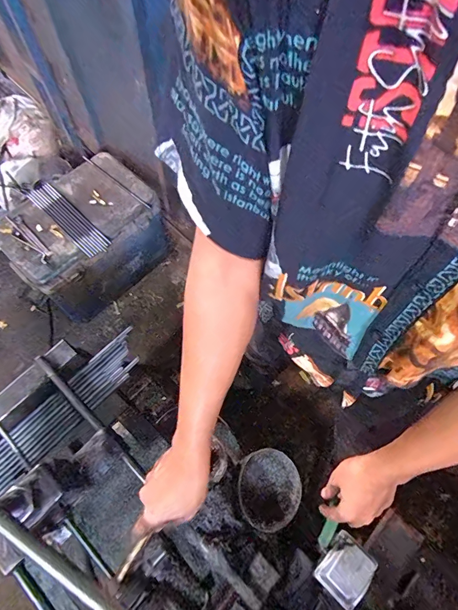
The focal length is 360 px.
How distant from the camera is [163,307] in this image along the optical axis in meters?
1.56

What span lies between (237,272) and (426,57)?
0.23 metres

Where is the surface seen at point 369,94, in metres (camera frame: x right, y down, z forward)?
(0.073, -0.110, 0.185)

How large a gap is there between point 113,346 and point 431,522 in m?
1.18

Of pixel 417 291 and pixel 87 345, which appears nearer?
pixel 417 291

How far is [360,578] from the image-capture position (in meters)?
0.56

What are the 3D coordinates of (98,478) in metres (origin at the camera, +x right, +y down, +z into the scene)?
(-0.202, 0.270, 0.552)

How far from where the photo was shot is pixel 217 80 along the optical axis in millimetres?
224

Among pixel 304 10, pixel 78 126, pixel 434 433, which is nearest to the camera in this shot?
pixel 304 10

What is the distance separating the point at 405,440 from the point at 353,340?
157 mm

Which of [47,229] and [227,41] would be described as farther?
[47,229]

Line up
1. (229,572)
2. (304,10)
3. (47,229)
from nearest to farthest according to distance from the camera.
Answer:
(304,10), (229,572), (47,229)

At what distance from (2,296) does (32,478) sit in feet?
4.13

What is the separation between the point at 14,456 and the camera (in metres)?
0.62

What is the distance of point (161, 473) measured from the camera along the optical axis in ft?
1.42

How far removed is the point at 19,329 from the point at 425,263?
1553mm

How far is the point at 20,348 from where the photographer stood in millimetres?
1429

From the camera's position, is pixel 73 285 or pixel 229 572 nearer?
pixel 229 572

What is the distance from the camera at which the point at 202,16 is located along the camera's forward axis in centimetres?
20.1

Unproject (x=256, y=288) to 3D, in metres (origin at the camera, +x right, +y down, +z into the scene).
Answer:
(0.029, -0.017, 0.371)

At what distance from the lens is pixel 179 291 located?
5.165 feet

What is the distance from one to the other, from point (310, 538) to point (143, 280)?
45.11 inches

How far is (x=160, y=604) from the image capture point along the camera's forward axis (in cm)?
47.1
